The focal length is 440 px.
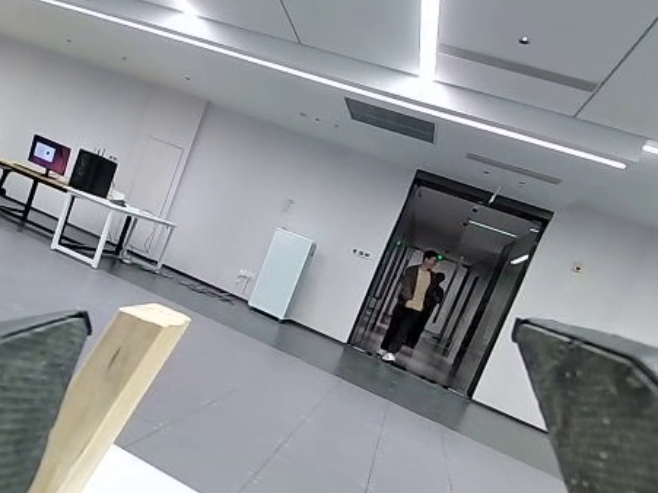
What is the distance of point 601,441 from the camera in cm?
6.8

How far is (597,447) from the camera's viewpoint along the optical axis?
0.07m

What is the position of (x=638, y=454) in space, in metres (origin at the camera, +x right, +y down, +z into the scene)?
(0.043, 0.029, 0.062)

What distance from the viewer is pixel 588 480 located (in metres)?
0.07

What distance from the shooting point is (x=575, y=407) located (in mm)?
74

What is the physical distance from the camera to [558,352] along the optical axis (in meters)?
0.08

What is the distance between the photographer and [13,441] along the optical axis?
0.06m

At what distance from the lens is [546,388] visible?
81mm

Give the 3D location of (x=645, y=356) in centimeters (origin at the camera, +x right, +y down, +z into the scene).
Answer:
(4.4, 1.6, 6.3)

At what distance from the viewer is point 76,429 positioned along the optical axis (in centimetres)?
15.9

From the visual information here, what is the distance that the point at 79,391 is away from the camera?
0.16 m
